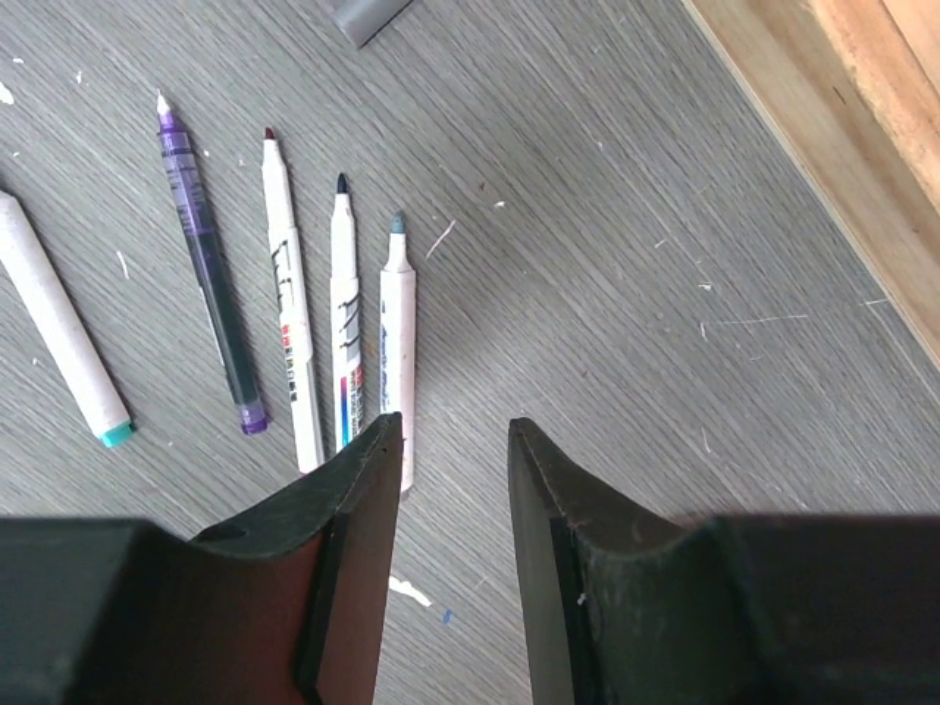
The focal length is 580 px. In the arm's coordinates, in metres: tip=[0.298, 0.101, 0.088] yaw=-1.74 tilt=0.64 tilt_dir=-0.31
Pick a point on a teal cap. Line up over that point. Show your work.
Teal cap: pixel (115, 436)
Spot straight below the gripper: (436, 358)
Offset right in the picture ≈ -0.122 m
Offset up in the picture ≈ -0.025 m
Picture right, in the arm's axes = (cos(yaw), sin(yaw)) = (cos(-1.74), sin(-1.74)) = (-0.168, -0.986)
Picture up, in the arm's axes = (-sin(yaw), cos(yaw)) = (0.986, -0.168)
Move = offset right · picture right + offset up · picture up = -0.122 · (-0.168, -0.986) + (-0.025) · (0.986, -0.168) = (-0.004, 0.124) m
Goal = tip + move = (0.298, 0.101) + (-0.004, 0.124) = (0.294, 0.225) m
Length of the move = √((-0.004)² + 0.124²) = 0.124 m
Lined up already (within 0.02 m)? 0.124 ≥ 0.02, so no
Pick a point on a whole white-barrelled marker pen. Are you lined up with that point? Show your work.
Whole white-barrelled marker pen: pixel (24, 257)
Spot straight below the gripper: (436, 358)
Offset right in the picture ≈ -0.142 m
Offset up in the picture ≈ 0.042 m
Picture right, in the arm's axes = (cos(yaw), sin(yaw)) = (cos(-1.74), sin(-1.74)) = (-0.168, -0.986)
Picture up, in the arm's axes = (-sin(yaw), cos(yaw)) = (0.986, -0.168)
Move = offset right · picture right + offset up · picture up = -0.142 · (-0.168, -0.986) + 0.042 · (0.986, -0.168) = (0.065, 0.133) m
Goal = tip + move = (0.298, 0.101) + (0.065, 0.133) = (0.363, 0.234) m
Length of the move = √(0.065² + 0.133²) = 0.148 m
Lined up (within 0.02 m)? 0.148 ≥ 0.02, so no
